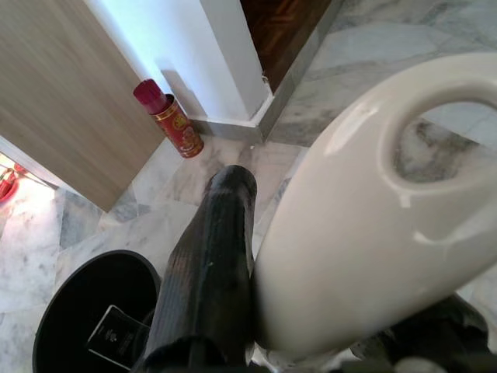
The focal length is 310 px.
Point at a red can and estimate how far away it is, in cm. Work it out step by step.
Location: (161, 105)
Edge pixels: (143, 82), (198, 153)
Apparent size = sqrt((198 - 143)^2 + (153 - 82)^2) = 90 px
Real size ≈ 31.6 cm
Depth = focal length * real size / apparent size = 310 * 31.6 / 90 = 108.8 cm
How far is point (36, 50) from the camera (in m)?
0.873
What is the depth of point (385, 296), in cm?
7.3
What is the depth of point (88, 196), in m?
1.079
